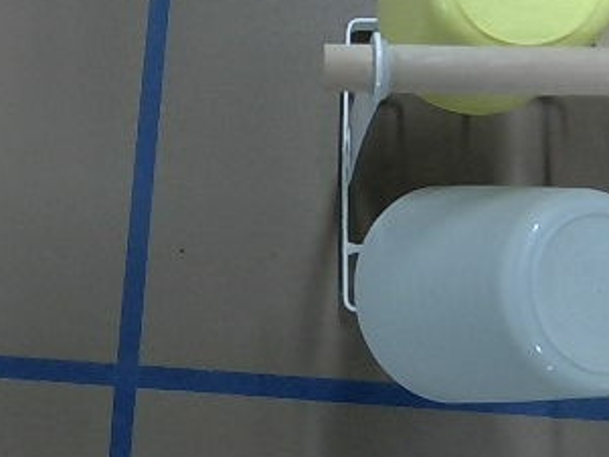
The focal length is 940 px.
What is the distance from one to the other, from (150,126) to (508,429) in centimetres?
20.7

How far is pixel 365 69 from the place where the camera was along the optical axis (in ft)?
0.832

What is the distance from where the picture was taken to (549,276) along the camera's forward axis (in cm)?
26.5

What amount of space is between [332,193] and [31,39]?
16.3cm

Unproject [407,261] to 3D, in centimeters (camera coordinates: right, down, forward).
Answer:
(3.3, 1.0, 30.4)

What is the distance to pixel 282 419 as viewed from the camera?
419mm

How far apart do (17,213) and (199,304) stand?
96 millimetres

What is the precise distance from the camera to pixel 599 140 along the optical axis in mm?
428

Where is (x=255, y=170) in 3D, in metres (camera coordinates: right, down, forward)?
(-0.022, -0.027, 0.429)

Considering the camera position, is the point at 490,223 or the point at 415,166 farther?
the point at 415,166

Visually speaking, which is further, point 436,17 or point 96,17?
point 96,17

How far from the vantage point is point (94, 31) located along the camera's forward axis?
0.437m

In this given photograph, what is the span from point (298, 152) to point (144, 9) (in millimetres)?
102

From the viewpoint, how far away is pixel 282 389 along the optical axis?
0.420 meters

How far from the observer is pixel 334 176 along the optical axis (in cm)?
42.9

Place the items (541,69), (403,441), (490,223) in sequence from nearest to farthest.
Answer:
(541,69) → (490,223) → (403,441)

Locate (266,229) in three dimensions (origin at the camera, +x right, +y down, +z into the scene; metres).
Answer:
(-0.018, 0.000, 0.427)

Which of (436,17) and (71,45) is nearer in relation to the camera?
(436,17)

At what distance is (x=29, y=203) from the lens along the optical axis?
0.429 m

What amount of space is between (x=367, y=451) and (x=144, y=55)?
0.675 ft

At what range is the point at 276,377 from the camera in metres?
0.420

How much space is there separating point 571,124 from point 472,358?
18.8 centimetres

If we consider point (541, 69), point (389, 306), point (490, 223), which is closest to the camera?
point (541, 69)
